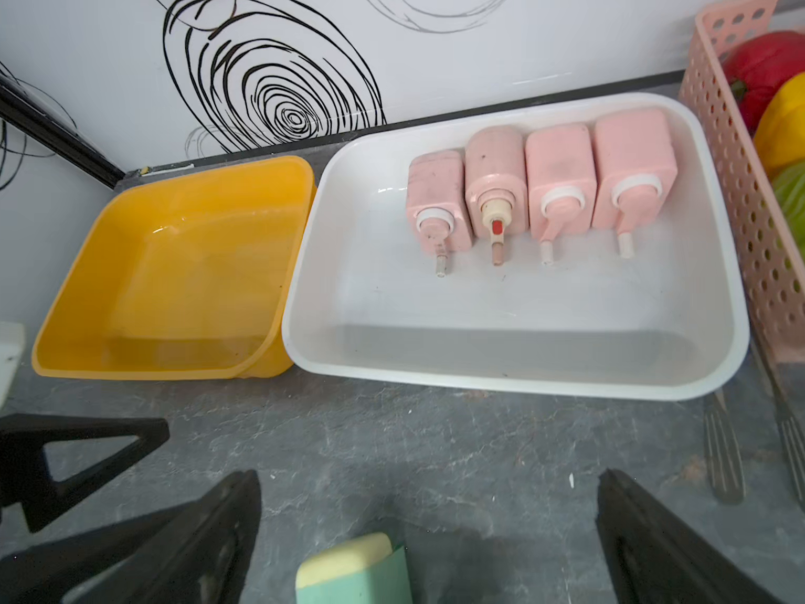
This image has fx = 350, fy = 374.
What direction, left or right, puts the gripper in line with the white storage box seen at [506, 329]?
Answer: right
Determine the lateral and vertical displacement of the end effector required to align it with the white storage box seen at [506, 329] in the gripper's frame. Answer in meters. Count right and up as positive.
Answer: (0.073, -0.094)
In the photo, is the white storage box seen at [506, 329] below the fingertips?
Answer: no
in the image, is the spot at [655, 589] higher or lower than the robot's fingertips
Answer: lower
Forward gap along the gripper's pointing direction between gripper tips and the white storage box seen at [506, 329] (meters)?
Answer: 0.220
